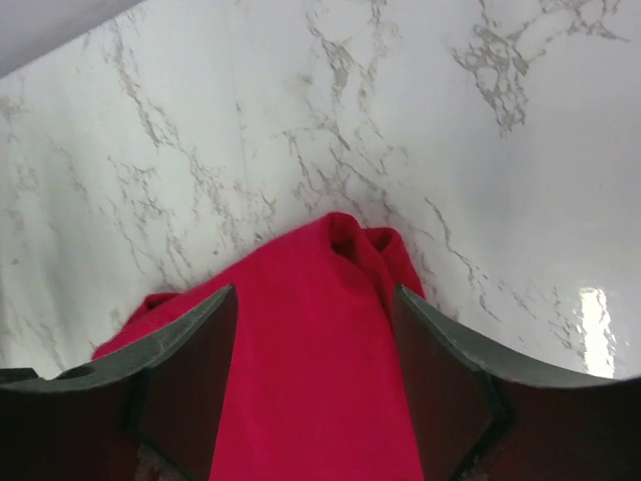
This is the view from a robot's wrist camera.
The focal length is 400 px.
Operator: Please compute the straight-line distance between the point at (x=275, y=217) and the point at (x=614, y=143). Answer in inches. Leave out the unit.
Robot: 6.8
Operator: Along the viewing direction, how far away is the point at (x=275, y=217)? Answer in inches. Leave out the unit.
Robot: 9.6
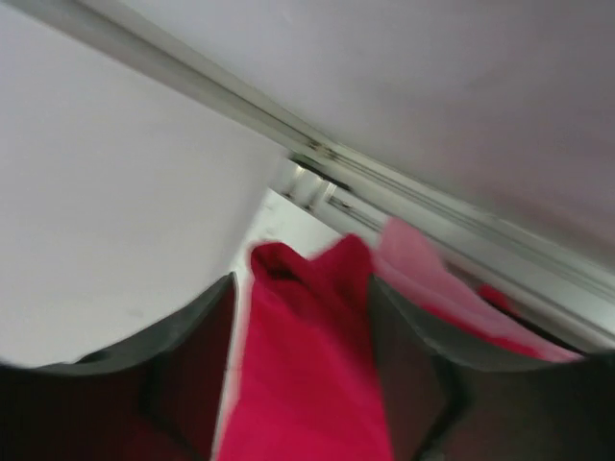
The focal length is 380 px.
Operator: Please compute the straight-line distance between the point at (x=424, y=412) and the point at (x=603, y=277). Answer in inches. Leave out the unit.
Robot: 10.0
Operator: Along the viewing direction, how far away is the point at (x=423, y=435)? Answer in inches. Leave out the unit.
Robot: 3.1
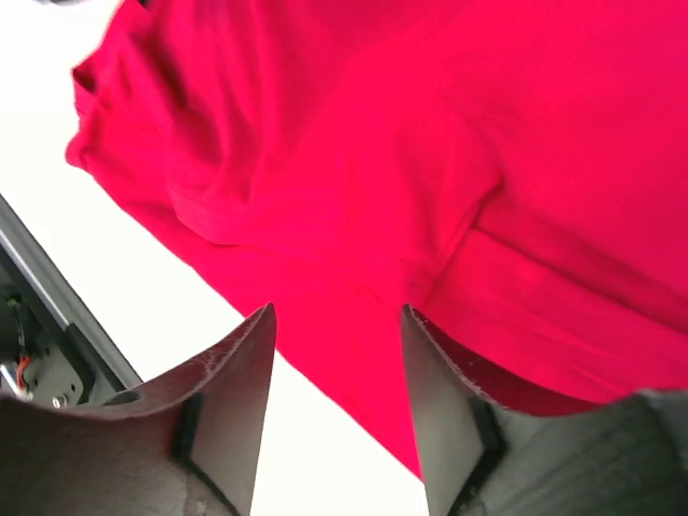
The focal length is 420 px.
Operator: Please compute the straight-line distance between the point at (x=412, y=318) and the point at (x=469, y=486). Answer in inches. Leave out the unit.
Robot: 2.5
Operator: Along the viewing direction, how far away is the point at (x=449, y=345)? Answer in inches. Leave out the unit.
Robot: 4.2
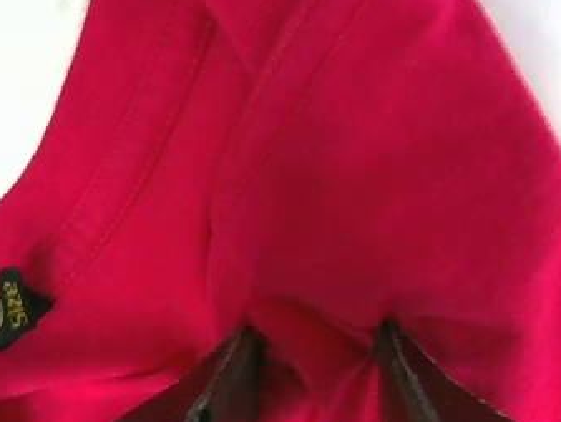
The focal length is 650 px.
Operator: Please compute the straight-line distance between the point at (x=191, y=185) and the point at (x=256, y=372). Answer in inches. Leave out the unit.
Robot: 1.7
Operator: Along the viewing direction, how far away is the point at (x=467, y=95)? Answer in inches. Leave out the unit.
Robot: 5.4
